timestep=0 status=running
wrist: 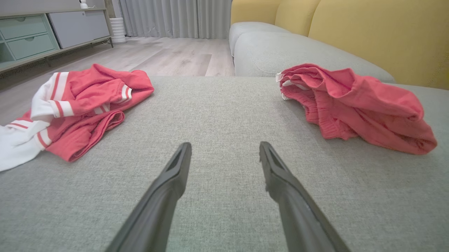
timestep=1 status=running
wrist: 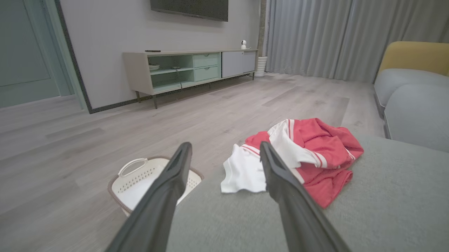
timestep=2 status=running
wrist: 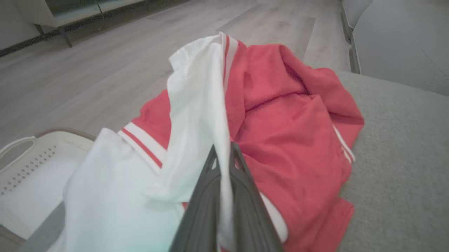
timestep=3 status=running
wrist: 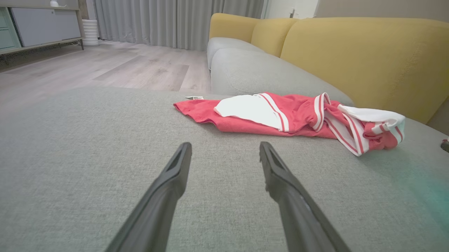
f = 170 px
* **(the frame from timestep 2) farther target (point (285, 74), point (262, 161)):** point (285, 74)
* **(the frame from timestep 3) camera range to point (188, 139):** 24.4 cm
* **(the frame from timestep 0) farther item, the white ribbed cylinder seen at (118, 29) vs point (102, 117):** the white ribbed cylinder seen at (118, 29)
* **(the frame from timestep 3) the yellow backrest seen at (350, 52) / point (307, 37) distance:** 46.7 cm
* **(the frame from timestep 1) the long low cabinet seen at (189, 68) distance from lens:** 185.0 cm
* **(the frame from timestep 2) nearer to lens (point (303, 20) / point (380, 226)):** point (380, 226)
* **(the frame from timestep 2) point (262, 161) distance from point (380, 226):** 9.4 cm
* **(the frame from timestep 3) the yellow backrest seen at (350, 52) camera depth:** 80.0 cm
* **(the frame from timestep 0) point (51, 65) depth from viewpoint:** 171.6 cm
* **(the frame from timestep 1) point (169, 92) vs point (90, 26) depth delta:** 78.2 cm
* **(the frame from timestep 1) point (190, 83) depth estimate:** 190.7 cm
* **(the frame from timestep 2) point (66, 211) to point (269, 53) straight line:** 20.2 cm
